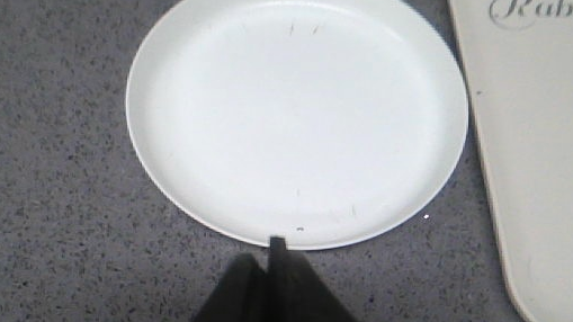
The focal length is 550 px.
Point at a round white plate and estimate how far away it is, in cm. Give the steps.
Pixel: (298, 103)
Opposite edges: (127, 89), (465, 127)
Size in pixels = sqrt((465 - 127)^2 + (127 - 89)^2) = 340 px
Real size ≈ 18.2 cm
Distance = focal length * real size / size in pixels = 550 * 18.2 / 340 = 29.4 cm
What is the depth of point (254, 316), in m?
0.095
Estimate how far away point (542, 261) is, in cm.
27.5
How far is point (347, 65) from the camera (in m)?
0.332
